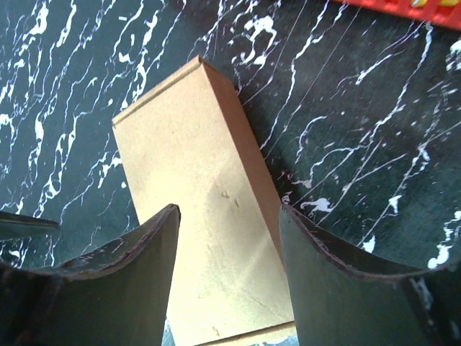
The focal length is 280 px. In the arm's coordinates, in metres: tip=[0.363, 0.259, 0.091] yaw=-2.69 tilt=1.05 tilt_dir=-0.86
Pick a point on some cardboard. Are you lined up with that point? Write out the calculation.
Cardboard: pixel (191, 155)
Going straight down, the gripper lands at: (247, 212)
Offset right in the picture ≈ -0.039 m
Offset up in the picture ≈ 0.039 m
Picture right, in the arm's axes = (cos(yaw), sin(yaw)) = (cos(-2.69), sin(-2.69)) = (-0.900, -0.436)
Picture up, in the arm's axes = (-sin(yaw), cos(yaw)) = (0.436, -0.900)
Move = offset right × picture right + offset up × picture up = -0.039 × (-0.900, -0.436) + 0.039 × (0.436, -0.900) = (0.052, -0.018) m
Goal = tip + move = (0.363, 0.259) + (0.052, -0.018) = (0.415, 0.241) m
Distance to move = √(0.052² + (-0.018)²) = 0.055 m
Lined up (within 0.02 m)? 0.055 ≥ 0.02, so no
